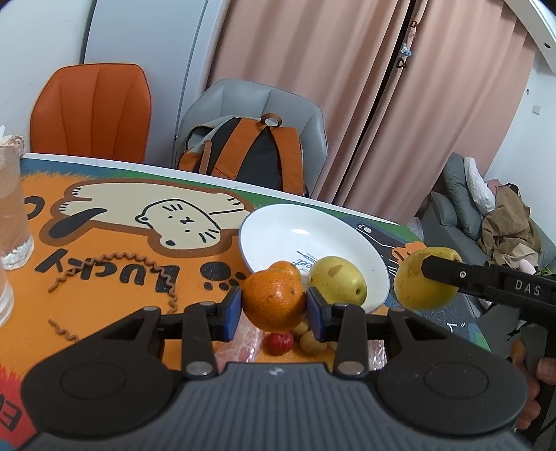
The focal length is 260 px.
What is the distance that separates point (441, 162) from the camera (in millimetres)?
1710

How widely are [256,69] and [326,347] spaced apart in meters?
1.440

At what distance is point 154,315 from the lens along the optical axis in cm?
8.7

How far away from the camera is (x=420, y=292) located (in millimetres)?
189

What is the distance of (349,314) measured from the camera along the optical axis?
0.093 m

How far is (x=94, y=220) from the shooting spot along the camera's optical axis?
292 mm

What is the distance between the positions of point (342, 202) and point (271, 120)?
119.7cm

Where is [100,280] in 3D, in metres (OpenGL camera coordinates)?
(-0.190, -0.054, -0.230)

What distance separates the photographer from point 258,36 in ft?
3.669

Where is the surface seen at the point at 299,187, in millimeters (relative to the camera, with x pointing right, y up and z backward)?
(66, 122, -725)

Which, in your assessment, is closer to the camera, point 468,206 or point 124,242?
point 124,242

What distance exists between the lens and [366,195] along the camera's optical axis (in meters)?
1.790

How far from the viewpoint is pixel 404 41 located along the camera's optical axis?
1.120 meters

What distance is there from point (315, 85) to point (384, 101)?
0.453 m

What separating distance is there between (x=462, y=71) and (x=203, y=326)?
2.117 m

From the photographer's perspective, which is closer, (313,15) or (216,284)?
(216,284)

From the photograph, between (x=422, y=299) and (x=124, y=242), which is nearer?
(x=422, y=299)
